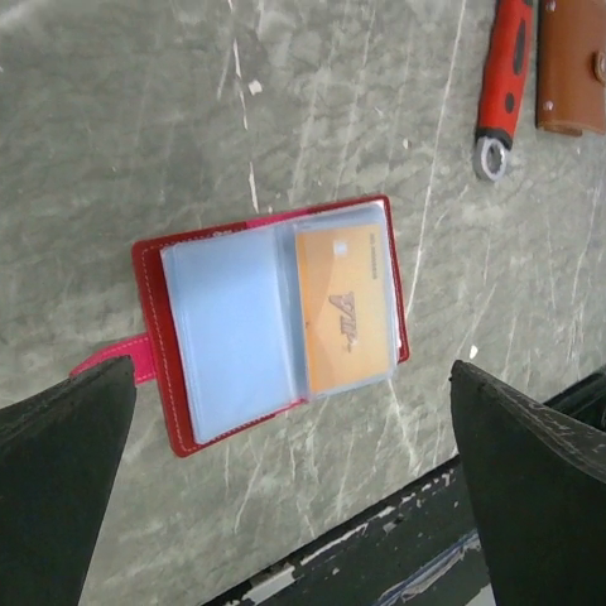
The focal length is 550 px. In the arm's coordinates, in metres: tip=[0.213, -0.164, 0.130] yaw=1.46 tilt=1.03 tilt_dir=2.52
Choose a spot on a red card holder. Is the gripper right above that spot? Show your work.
Red card holder: pixel (152, 347)
Going straight down, the gripper lands at: (129, 334)
Gap right in the picture ≈ 0.009 m
Gap up in the picture ≈ -0.006 m
Picture right, in the arm's axes = (cos(yaw), sin(yaw)) = (cos(1.46), sin(1.46)) = (0.111, 0.994)
Picture up, in the arm's axes = (-sin(yaw), cos(yaw)) = (-0.994, 0.111)
Move = gap right · picture right + gap up · picture up = 0.009 · (0.111, 0.994) + (-0.006) · (-0.994, 0.111) = (0.007, 0.008) m
Goal = tip + move = (0.213, -0.164) + (0.007, 0.008) = (0.220, -0.156) m
Distance to move = √(0.007² + 0.008²) = 0.011 m
Lined up (within 0.02 m)? 0.011 < 0.02, so yes
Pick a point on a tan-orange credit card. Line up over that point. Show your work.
Tan-orange credit card: pixel (342, 264)
Going straight down, the gripper lands at: (129, 334)
Gap right in the picture ≈ 0.107 m
Gap up in the picture ≈ 0.033 m
Picture right, in the arm's axes = (cos(yaw), sin(yaw)) = (cos(1.46), sin(1.46)) = (0.111, 0.994)
Picture up, in the arm's axes = (-sin(yaw), cos(yaw)) = (-0.994, 0.111)
Move = gap right · picture right + gap up · picture up = 0.107 · (0.111, 0.994) + 0.033 · (-0.994, 0.111) = (-0.021, 0.110) m
Goal = tip + move = (0.213, -0.164) + (-0.021, 0.110) = (0.192, -0.054) m
Distance to move = √((-0.021)² + 0.110²) = 0.112 m
Already lined up (within 0.02 m)? 0.112 ≥ 0.02, so no
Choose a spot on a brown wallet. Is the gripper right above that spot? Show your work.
Brown wallet: pixel (572, 34)
Going straight down, the gripper lands at: (129, 334)
Gap right in the picture ≈ 0.333 m
Gap up in the picture ≈ 0.216 m
Picture right, in the arm's axes = (cos(yaw), sin(yaw)) = (cos(1.46), sin(1.46)) = (0.111, 0.994)
Picture up, in the arm's axes = (-sin(yaw), cos(yaw)) = (-0.994, 0.111)
Move = gap right · picture right + gap up · picture up = 0.333 · (0.111, 0.994) + 0.216 · (-0.994, 0.111) = (-0.178, 0.355) m
Goal = tip + move = (0.213, -0.164) + (-0.178, 0.355) = (0.035, 0.191) m
Distance to move = √((-0.178)² + 0.355²) = 0.397 m
Lined up (within 0.02 m)? 0.397 ≥ 0.02, so no
